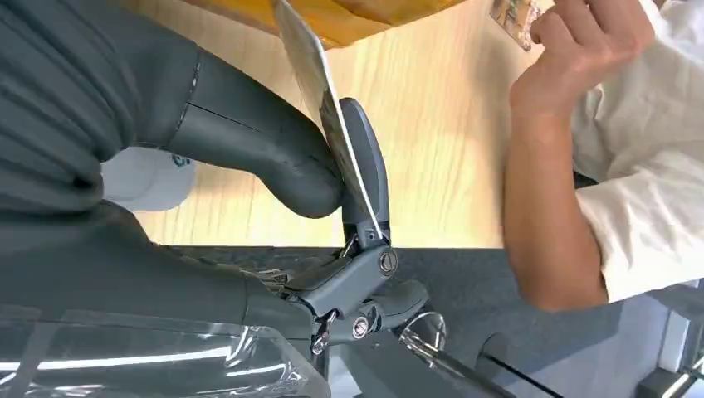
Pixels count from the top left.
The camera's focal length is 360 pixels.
what is distance of the spot at pixel (552, 214) to the camera
A rough figure will do.
It's about 15 inches away.

what is distance of the spot at pixel (463, 241) to the camera
A rough figure will do.
It's about 16 inches away.

what is distance of the spot at pixel (261, 197) to the camera
A rough figure will do.
It's about 10 inches away.

what is distance of the spot at pixel (544, 235) to the camera
A rough figure will do.
It's about 16 inches away.

what is distance of the spot at pixel (523, 143) to the camera
A rough figure will do.
It's about 15 inches away.

what is distance of the spot at pixel (556, 25) to the camera
A rough figure will do.
It's about 11 inches away.

Please estimate how far the spot at pixel (463, 241) lies from the spot at pixel (523, 143). A rough figure will do.
Looks like 5 inches.

From the viewpoint of this shot, is the spot at pixel (499, 57) under 31 inches away? True or false?
true

